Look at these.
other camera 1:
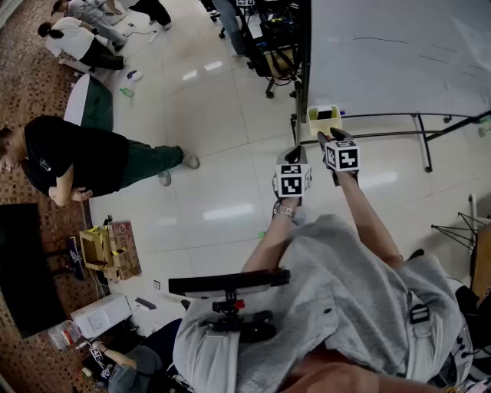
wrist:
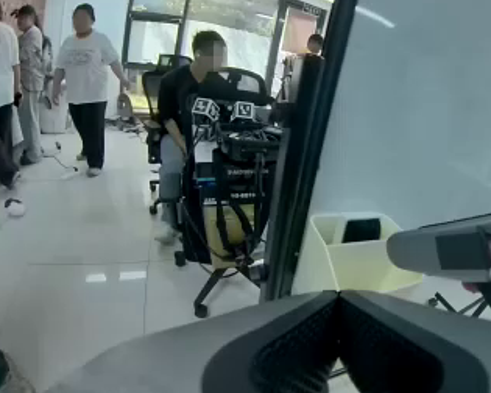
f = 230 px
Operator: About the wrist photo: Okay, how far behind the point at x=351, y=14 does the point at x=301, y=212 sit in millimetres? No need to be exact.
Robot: Just about 95 millimetres.
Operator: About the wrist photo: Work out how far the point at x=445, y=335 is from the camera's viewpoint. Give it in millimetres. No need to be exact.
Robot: It's 48 millimetres away.
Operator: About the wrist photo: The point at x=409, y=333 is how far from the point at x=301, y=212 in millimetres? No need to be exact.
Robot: Around 197 millimetres.
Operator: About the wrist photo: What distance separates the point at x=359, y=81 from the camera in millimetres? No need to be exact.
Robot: About 196 millimetres from the camera.
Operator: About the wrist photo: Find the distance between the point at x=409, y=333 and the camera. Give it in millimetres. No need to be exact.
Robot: Close to 56 millimetres.
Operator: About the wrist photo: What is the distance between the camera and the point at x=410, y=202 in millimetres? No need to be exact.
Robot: The depth is 292 millimetres.
